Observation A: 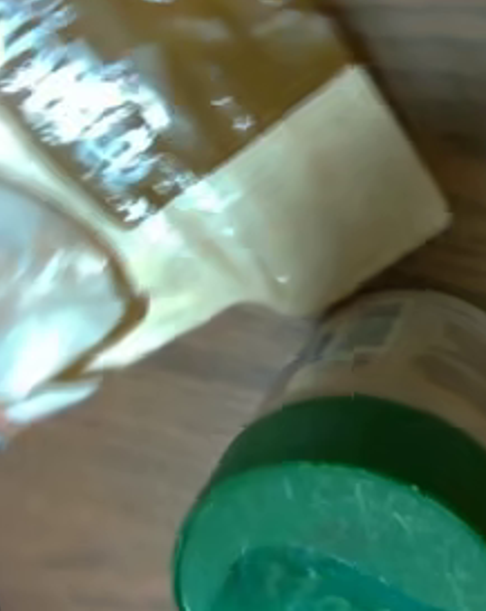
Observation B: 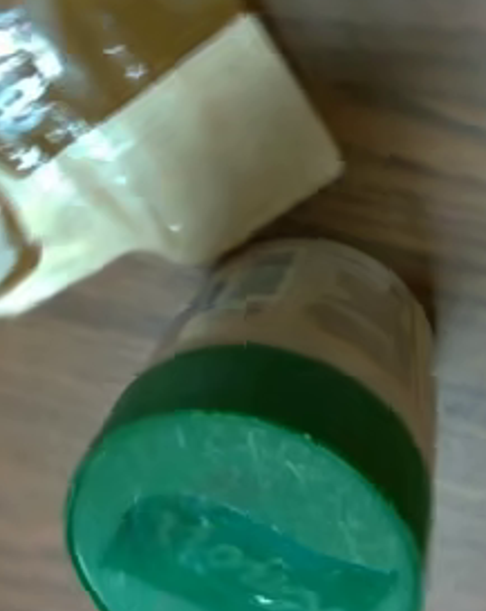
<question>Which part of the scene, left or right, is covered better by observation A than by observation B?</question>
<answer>left</answer>
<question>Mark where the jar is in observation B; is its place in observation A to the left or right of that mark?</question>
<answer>right</answer>
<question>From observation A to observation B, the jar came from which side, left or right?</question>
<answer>right</answer>
